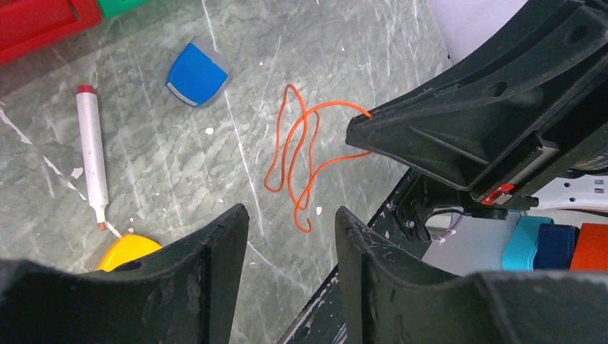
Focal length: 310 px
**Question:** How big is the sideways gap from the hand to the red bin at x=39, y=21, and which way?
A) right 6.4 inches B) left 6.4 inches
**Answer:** B

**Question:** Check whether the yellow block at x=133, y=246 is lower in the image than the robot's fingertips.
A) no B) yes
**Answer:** B

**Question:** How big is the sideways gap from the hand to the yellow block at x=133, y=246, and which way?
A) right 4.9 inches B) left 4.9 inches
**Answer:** B

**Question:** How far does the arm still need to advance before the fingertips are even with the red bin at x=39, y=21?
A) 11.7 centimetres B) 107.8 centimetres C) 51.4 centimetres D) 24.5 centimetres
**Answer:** A

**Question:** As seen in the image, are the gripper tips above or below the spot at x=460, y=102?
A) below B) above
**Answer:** A

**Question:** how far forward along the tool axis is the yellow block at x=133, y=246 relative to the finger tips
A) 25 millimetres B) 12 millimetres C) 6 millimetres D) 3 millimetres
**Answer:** A

